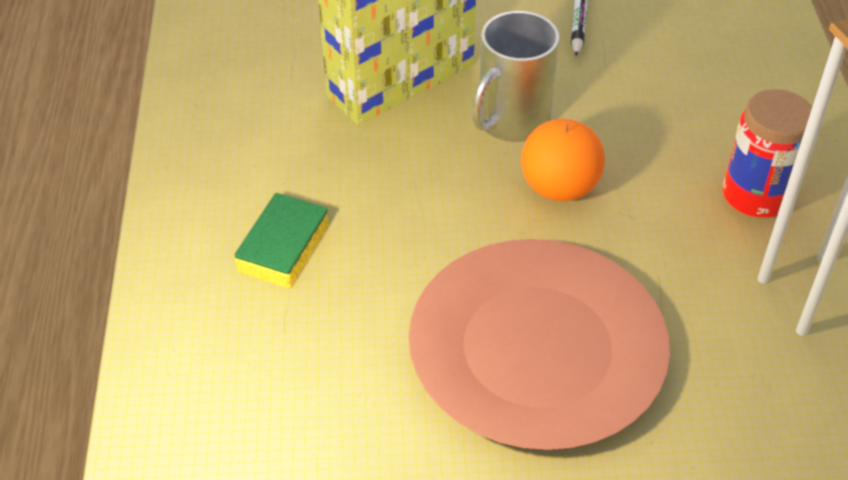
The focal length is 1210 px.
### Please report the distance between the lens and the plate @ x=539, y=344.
1.12 meters

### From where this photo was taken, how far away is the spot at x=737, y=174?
1.20 meters

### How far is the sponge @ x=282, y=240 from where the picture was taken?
1.17 meters

